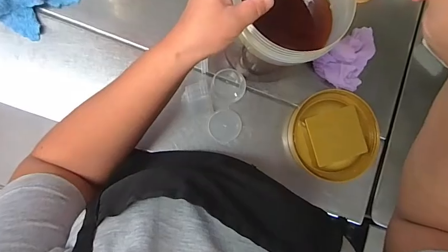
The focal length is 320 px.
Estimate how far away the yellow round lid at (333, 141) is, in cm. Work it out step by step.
Opposite edges: (334, 88), (334, 181)
Physical size ≈ 14.6 cm
Size in pixels = 181 − 88 = 93 px
Distance = focal length × physical size / size in pixels = 320 × 14.6 / 93 = 50.2 cm
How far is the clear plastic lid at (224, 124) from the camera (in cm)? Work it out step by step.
Opposite edges: (224, 108), (224, 144)
Physical size ≈ 5.4 cm
Size in pixels = 144 − 108 = 36 px
Distance = focal length × physical size / size in pixels = 320 × 5.4 / 36 = 48.0 cm
